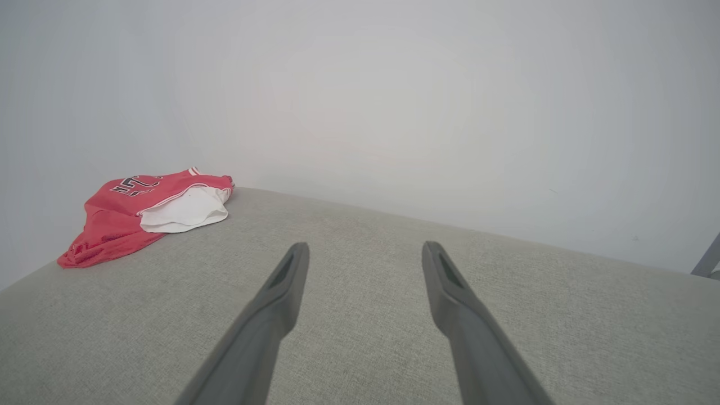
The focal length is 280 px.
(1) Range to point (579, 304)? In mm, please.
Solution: Somewhere near 286 mm.
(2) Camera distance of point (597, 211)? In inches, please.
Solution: Looks like 19.1 in.
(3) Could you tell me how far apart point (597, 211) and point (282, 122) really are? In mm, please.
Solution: About 673 mm apart.
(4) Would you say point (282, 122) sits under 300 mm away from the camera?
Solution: no
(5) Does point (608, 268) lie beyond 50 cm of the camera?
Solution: no
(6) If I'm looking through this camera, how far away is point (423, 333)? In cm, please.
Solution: The camera is 26.4 cm from point (423, 333).
